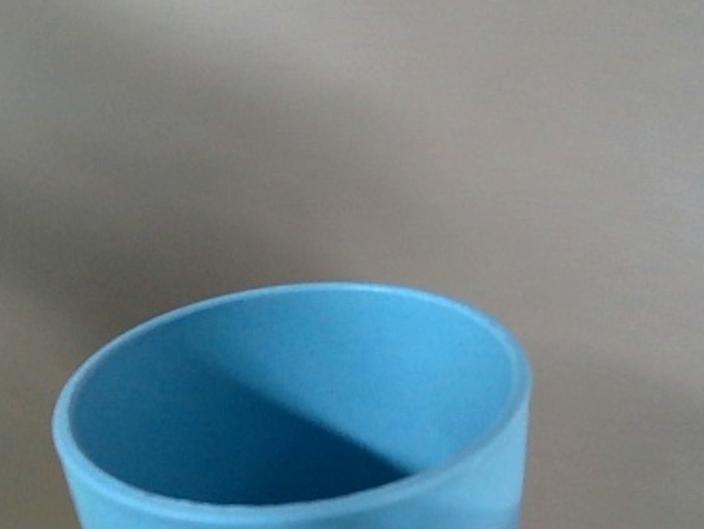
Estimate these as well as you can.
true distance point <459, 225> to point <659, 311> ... 0.09m
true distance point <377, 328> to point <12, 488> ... 0.30m
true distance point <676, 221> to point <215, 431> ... 0.20m
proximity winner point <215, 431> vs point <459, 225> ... point <215, 431>
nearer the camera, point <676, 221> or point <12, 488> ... point <676, 221>
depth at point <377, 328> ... 0.15m
